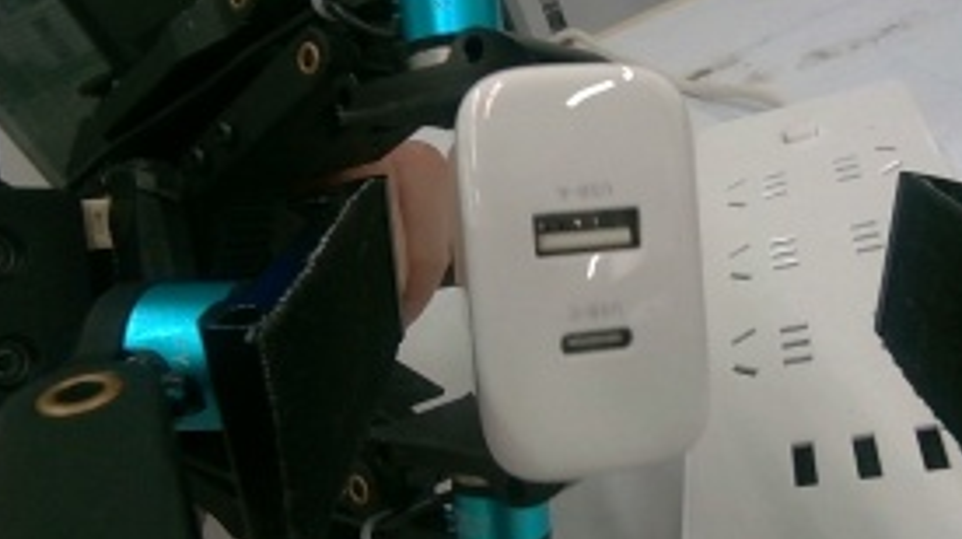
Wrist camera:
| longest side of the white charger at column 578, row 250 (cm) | 4.7 |
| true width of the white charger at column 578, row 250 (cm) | 2.8 |
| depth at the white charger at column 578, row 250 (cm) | 8.7 |
